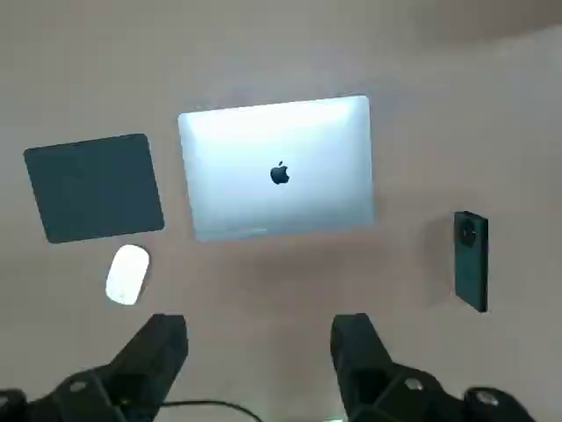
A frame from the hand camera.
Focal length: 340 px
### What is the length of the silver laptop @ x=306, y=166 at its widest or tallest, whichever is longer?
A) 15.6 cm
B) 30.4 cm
B) 30.4 cm

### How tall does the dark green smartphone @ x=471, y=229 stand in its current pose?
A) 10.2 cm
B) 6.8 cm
B) 6.8 cm

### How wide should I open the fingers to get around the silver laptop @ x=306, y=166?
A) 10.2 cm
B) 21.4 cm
B) 21.4 cm

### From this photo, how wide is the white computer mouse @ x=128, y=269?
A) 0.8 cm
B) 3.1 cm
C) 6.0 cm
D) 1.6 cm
C) 6.0 cm

